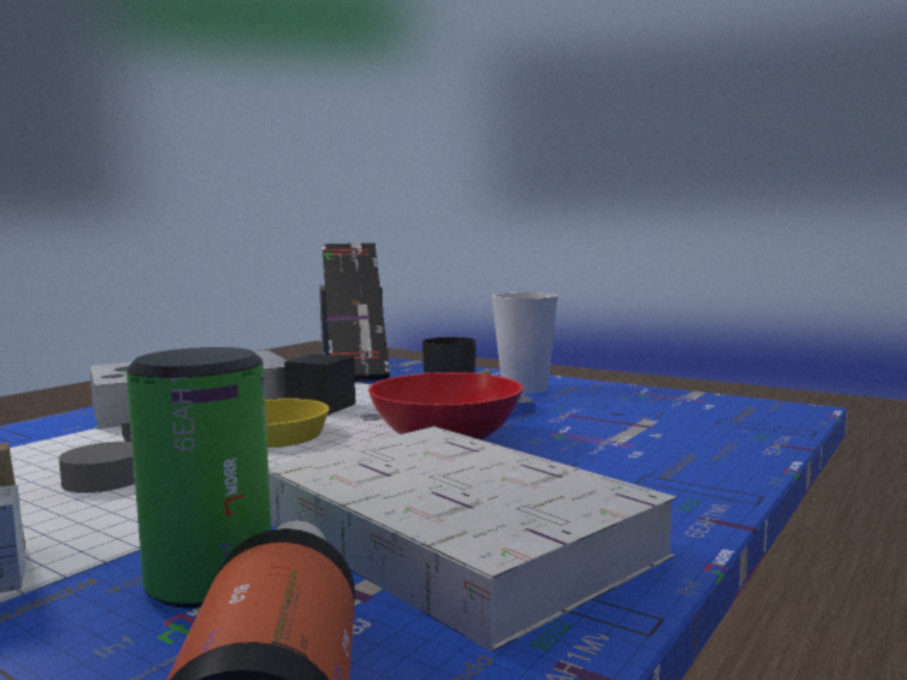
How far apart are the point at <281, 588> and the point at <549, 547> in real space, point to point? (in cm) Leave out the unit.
13.9

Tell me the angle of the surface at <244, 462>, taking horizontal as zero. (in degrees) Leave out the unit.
90

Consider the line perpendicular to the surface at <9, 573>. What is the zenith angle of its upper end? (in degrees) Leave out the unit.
90

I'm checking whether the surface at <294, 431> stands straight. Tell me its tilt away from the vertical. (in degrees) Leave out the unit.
20

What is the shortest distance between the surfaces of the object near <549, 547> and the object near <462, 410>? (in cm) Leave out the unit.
2.5

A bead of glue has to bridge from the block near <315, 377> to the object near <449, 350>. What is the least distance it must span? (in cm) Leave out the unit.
15.2

